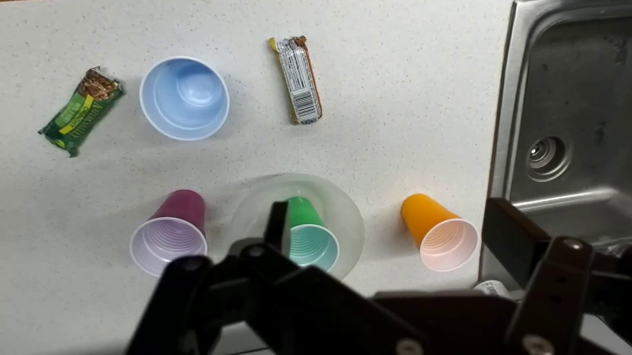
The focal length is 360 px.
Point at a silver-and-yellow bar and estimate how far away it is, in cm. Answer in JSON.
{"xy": [298, 81], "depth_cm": 48.9}
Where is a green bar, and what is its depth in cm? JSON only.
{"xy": [81, 111], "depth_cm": 47.2}
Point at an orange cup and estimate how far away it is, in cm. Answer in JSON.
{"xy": [424, 216], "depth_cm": 55.2}
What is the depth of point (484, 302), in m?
0.096
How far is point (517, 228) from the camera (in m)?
0.135
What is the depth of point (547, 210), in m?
0.843
